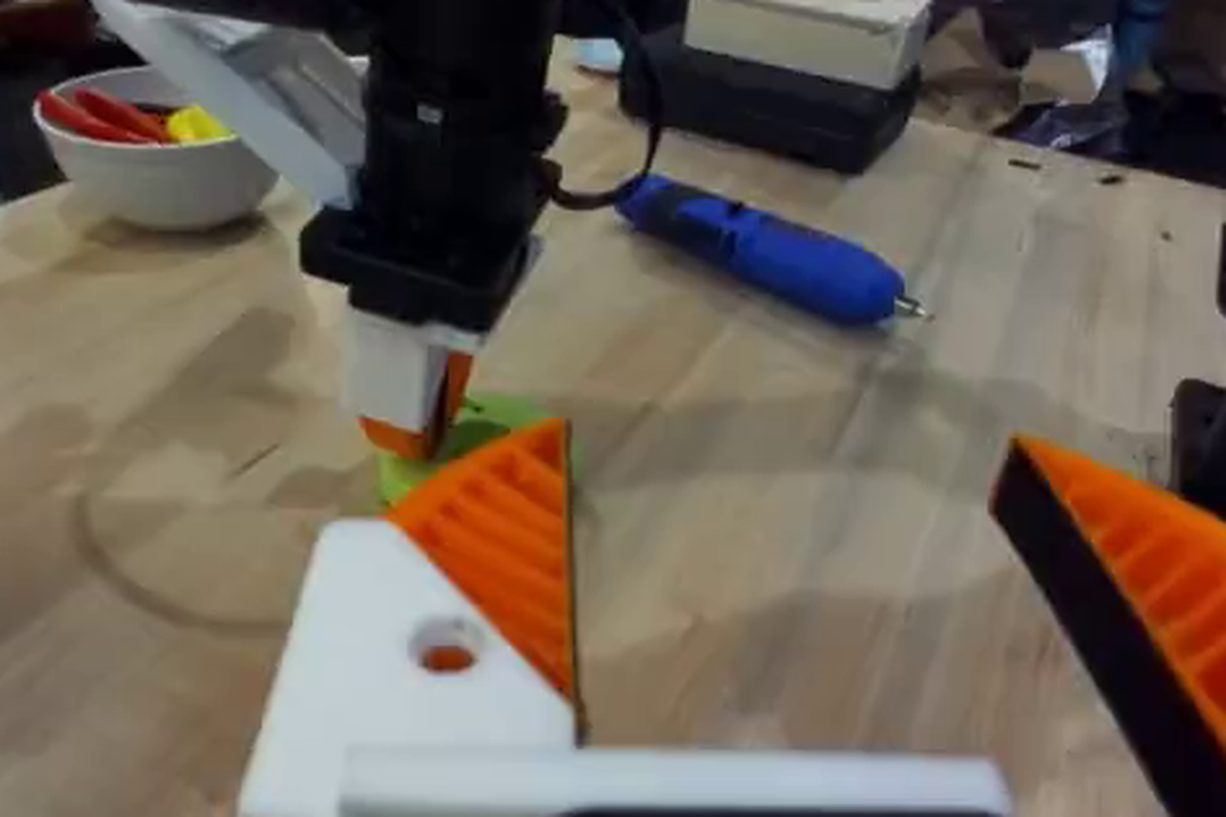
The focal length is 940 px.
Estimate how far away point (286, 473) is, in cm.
43.0
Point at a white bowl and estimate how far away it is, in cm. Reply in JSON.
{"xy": [195, 185], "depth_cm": 56.1}
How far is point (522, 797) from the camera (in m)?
0.10
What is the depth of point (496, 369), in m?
0.51
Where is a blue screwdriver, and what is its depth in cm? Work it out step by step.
Pixel: (789, 260)
Opposite edges: (762, 289), (789, 222)
Apparent span = sqrt((789 - 762)^2 + (289 - 222)^2) = 72 px
True span ≈ 4.4 cm
Depth = focal length * true span / apparent span = 940 * 4.4 / 72 = 57.4 cm
